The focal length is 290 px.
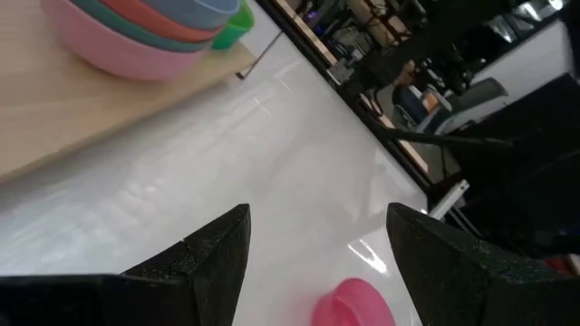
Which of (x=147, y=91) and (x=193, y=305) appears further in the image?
(x=147, y=91)

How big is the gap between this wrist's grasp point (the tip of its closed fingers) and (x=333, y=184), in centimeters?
42.4

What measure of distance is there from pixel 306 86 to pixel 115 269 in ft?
1.74

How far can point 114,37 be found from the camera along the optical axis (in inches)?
8.75

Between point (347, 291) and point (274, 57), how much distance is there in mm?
481

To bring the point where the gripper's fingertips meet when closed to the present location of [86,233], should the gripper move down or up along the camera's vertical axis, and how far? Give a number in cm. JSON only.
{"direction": "down", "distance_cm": 3.8}

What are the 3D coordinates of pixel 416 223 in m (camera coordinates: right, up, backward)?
(0.036, -0.017, -0.086)

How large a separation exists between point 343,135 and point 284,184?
0.27 metres

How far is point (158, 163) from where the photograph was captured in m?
0.32

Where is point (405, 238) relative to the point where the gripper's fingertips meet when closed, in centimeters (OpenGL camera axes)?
(2.5, -0.4, 1.9)

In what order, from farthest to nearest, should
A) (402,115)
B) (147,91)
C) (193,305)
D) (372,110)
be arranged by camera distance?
(402,115) > (372,110) > (147,91) > (193,305)

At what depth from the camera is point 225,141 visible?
0.40 metres

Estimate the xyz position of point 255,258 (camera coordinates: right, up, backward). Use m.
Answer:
(-0.044, -0.108, -0.341)

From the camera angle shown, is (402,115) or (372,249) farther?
(402,115)

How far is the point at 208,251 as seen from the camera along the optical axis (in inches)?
2.66

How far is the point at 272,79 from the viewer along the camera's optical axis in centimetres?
57.8

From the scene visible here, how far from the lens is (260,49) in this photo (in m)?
0.60

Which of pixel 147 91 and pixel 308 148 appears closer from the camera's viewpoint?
pixel 147 91

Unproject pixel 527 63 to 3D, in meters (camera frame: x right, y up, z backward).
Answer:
(2.508, 1.088, -3.099)

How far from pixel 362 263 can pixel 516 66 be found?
3.75 m

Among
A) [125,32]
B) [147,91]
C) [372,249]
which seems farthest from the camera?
[372,249]

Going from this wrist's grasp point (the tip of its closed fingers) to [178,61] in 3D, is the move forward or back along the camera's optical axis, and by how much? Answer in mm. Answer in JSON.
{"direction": "forward", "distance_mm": 161}

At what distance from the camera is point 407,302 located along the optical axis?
494 mm

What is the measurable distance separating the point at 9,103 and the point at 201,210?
0.599ft

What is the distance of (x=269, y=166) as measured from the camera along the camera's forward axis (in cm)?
44.0

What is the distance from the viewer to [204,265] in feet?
0.21

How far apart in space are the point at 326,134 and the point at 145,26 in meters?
0.43
